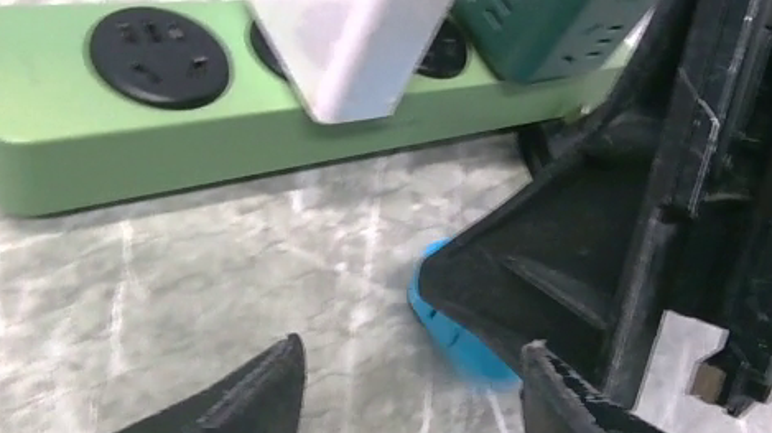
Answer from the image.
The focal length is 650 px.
- Putting the green power strip @ 61,144 and the blue plug @ 474,359 in a lunchbox without changing their sideways order in the image, on which side does the blue plug @ 474,359 end up: right or left?
- right
- A list of the two items meant to run from right to left was accidentally written left to right. Which item heads that mistaken list, the blue plug @ 474,359 or the green power strip @ 61,144?
- the green power strip
